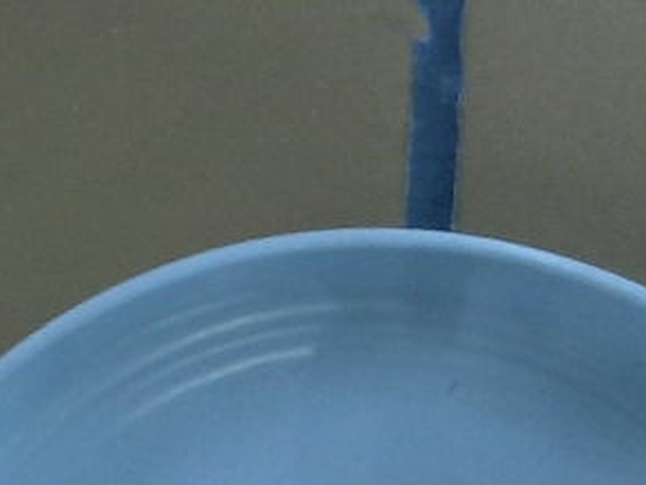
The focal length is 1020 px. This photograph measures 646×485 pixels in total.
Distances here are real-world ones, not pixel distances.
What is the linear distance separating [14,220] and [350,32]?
7.4 cm

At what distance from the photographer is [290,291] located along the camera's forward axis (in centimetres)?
17.4

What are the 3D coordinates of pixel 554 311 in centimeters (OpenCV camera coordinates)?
(3.8, 1.1, 17.5)

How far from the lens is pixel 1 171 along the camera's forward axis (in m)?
0.19

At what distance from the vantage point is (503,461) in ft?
0.62

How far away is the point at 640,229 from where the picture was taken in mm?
193

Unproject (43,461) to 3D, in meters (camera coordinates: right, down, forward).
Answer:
(-0.050, 0.039, 0.179)

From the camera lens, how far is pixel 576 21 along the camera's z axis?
195 millimetres

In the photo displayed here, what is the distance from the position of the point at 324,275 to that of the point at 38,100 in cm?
6.8

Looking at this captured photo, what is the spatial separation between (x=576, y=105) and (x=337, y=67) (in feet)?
0.15

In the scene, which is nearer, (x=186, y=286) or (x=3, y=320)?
(x=186, y=286)

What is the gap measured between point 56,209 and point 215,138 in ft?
0.11

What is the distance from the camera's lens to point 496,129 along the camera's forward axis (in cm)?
19.4

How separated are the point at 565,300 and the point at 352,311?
35 millimetres

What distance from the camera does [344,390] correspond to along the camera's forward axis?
0.614ft

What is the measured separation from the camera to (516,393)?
187 mm

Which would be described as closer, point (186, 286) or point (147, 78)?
point (186, 286)

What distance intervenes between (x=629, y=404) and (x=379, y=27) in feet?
0.27

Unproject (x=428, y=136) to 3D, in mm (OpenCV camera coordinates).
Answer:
(19, -20, 194)

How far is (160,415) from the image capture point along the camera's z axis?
0.18m
